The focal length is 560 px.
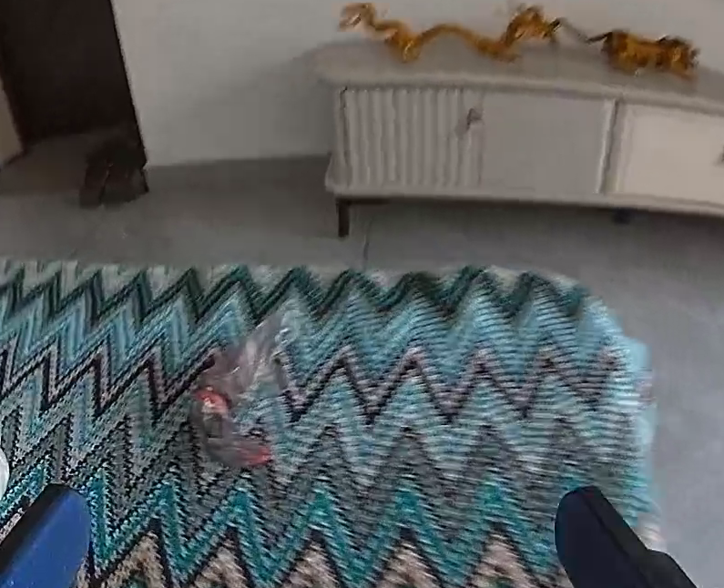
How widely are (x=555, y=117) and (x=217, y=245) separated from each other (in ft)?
2.833

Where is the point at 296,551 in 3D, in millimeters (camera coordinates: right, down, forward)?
(-30, 124, 249)

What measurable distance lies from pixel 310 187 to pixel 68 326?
121.3 cm

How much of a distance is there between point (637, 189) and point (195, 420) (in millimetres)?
1225

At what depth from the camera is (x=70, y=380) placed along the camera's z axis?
346mm

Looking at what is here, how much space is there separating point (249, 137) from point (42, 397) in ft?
4.269

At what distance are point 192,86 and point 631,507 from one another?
4.941ft

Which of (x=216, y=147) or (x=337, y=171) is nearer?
(x=337, y=171)

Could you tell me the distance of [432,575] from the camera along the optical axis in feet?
0.771

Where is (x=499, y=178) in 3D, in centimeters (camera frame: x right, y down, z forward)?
(31.3, -26.3, 123.3)

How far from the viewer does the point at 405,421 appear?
12.24 inches

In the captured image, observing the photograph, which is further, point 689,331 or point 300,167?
point 300,167

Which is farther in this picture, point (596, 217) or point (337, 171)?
point (596, 217)

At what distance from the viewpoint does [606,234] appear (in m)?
1.354

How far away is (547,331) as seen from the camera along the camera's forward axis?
1.188 ft

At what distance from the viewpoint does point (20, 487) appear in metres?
0.275

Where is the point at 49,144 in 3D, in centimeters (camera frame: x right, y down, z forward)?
(-140.5, -70.8, 221.0)

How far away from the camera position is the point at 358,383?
1.100 feet

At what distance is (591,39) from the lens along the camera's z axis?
1212mm

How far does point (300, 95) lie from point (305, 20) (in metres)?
0.209

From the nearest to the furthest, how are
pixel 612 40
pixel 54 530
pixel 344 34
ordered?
pixel 54 530 → pixel 612 40 → pixel 344 34

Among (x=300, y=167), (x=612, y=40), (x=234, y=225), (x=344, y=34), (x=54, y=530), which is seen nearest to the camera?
(x=54, y=530)

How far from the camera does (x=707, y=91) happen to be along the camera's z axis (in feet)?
3.631
